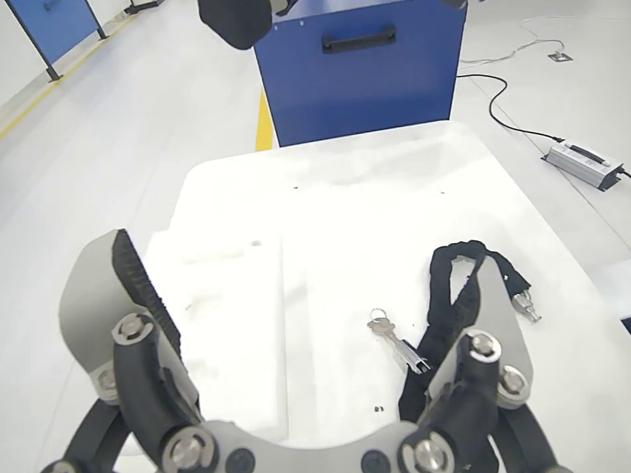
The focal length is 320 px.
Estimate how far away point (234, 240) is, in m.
0.478
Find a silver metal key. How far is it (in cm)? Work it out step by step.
Position in the image: (380, 324)
Endpoints: (373, 317), (423, 372)
Size in pixels = √((423 - 373)² + (372 - 317)²) = 74 px
Physical size ≈ 8.3 cm
Distance from the camera = focal length · physical size / size in pixels = 320 · 8.3 / 74 = 35.9 cm
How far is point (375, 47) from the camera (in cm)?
60.7
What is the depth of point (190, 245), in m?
0.484
